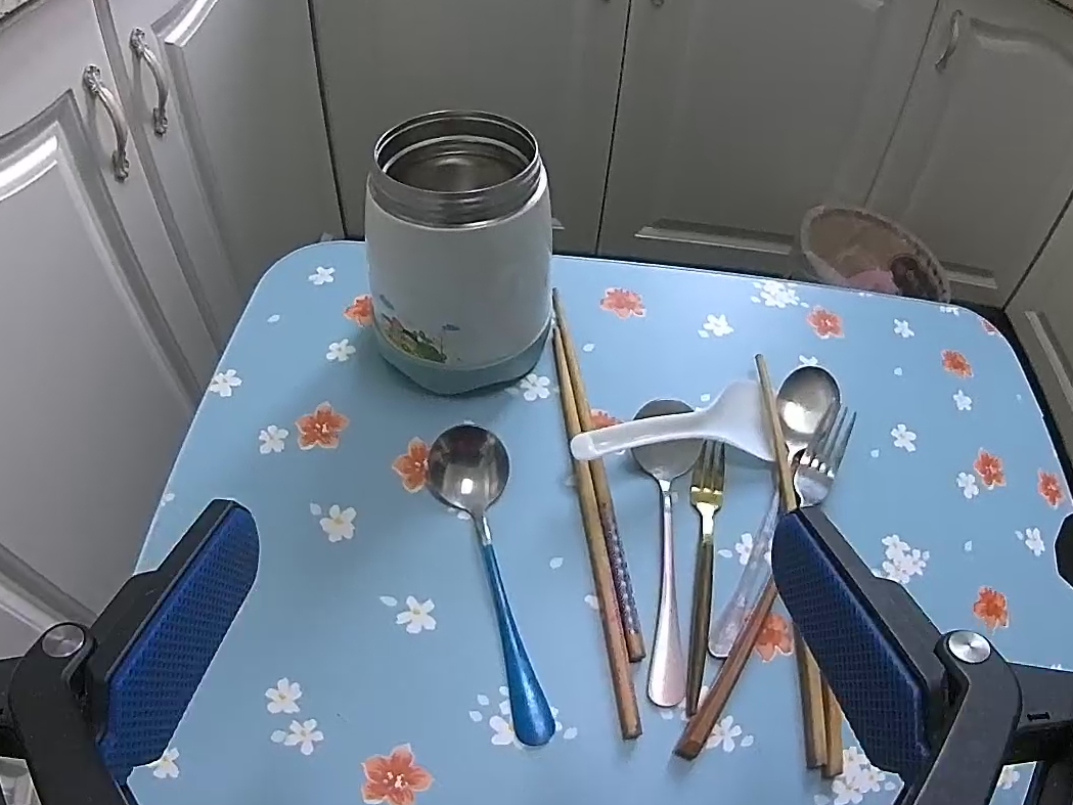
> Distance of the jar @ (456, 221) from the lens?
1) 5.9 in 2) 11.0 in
2
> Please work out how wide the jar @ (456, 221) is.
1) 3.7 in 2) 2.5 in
1
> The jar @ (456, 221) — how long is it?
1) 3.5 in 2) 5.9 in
2
